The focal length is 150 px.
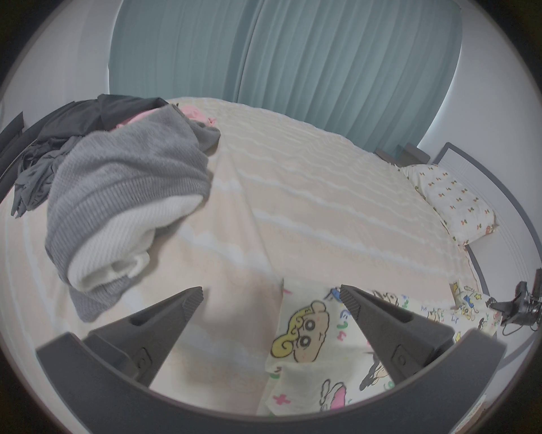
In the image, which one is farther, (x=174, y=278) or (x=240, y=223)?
(x=240, y=223)

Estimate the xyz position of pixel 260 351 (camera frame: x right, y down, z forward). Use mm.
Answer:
(-7, 92, 78)

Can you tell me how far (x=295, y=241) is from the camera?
157mm

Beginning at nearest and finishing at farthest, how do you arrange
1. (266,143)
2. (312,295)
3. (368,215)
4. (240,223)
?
(312,295) → (240,223) → (368,215) → (266,143)

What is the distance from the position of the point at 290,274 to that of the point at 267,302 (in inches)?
1.33

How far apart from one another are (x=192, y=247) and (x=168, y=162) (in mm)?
79

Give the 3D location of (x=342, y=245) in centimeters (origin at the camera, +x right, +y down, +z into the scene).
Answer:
(9.1, 3.5, 17.2)

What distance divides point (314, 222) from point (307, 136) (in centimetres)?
49.0

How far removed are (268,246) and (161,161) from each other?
0.124 meters

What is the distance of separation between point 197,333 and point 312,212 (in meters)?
0.188

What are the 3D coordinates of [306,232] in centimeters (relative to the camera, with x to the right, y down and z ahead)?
(4.4, 1.8, 17.1)

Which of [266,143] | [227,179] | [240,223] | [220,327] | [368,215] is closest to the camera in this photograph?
[220,327]

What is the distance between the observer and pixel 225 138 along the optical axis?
31.6cm

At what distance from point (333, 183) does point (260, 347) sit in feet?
0.988

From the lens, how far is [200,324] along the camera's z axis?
82 mm

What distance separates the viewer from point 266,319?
0.094 m

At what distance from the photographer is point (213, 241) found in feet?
0.407

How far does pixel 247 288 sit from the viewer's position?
0.344 feet

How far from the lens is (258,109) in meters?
0.732

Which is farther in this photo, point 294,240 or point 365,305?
point 294,240

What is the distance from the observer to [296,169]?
0.287 metres

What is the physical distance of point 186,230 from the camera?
0.421ft

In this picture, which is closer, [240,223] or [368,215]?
[240,223]
